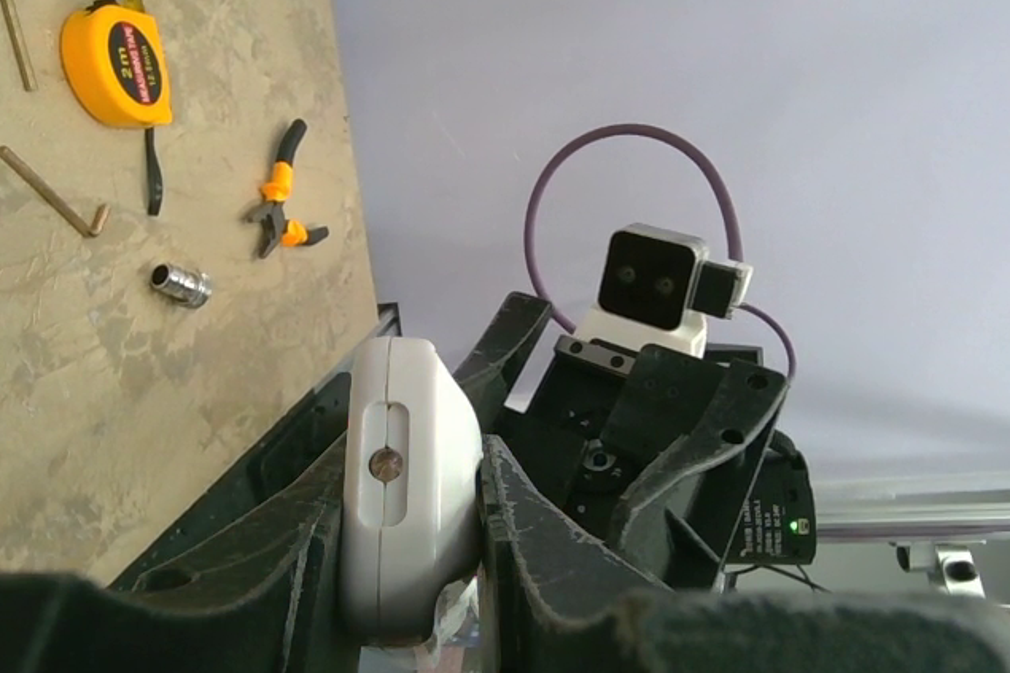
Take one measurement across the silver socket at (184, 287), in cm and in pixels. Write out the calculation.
True span ≈ 3.3 cm
Opposite edges: (150, 277), (211, 295)
Span in the image = √((211 - 150)² + (295 - 277)²) = 64 px
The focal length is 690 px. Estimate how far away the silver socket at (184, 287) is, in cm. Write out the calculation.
Depth = focal length × true span / span in the image = 690 × 3.3 / 64 = 35.6 cm
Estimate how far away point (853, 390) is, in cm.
79.9
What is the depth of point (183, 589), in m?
0.068
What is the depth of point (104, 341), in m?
0.334
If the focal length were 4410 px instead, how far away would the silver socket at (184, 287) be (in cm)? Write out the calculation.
Depth = focal length × true span / span in the image = 4410 × 3.3 / 64 = 227.4 cm
